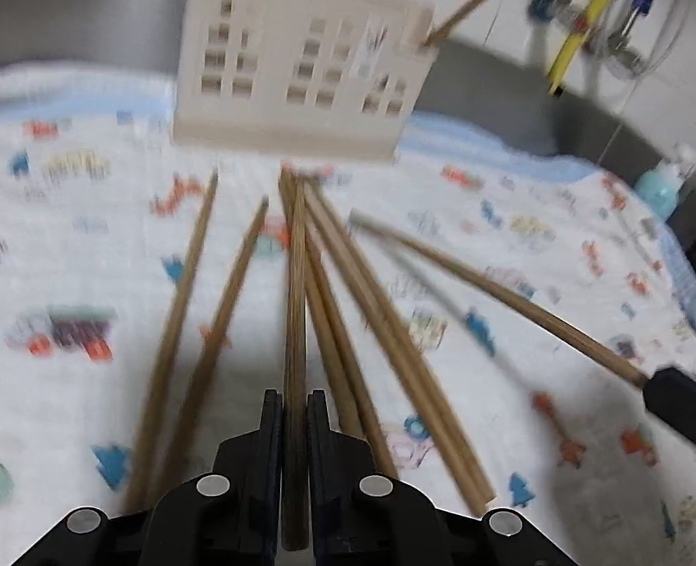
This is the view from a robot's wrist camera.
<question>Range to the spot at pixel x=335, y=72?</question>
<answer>The spot at pixel x=335, y=72 lies at roughly 274 mm from the camera.</answer>
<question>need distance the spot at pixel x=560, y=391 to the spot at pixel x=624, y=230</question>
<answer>The spot at pixel x=560, y=391 and the spot at pixel x=624, y=230 are 366 mm apart.</answer>
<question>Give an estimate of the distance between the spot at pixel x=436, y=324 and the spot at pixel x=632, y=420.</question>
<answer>Taking depth into account, the spot at pixel x=436, y=324 and the spot at pixel x=632, y=420 are 170 mm apart.</answer>
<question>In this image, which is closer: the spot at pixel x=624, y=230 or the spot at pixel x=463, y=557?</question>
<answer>Of the spot at pixel x=624, y=230 and the spot at pixel x=463, y=557, the camera is closer to the spot at pixel x=463, y=557.</answer>
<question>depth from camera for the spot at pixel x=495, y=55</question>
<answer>From the viewpoint of this photo, the spot at pixel x=495, y=55 is 424 mm away.</answer>
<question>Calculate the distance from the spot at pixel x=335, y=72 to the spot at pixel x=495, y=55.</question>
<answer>Measured point to point, the spot at pixel x=335, y=72 and the spot at pixel x=495, y=55 are 266 mm apart.</answer>
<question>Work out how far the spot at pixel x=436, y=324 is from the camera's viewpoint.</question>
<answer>Measured from the camera, the spot at pixel x=436, y=324 is 235 mm away.</answer>
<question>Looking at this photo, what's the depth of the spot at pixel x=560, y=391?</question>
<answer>The spot at pixel x=560, y=391 has a depth from the camera of 232 mm.</answer>
